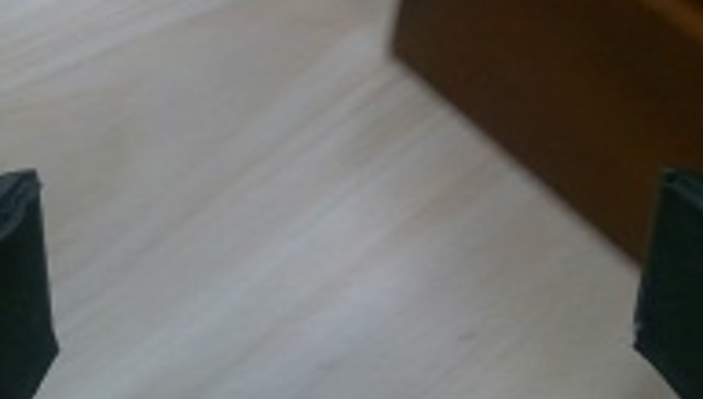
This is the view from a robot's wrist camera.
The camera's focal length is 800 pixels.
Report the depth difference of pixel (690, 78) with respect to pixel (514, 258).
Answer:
-1.1 inches
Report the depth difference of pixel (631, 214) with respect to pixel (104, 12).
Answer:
-1.0 inches
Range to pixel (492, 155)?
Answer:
6.7 inches
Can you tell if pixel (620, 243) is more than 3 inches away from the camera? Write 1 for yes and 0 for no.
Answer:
1
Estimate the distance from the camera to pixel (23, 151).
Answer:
6.1 inches
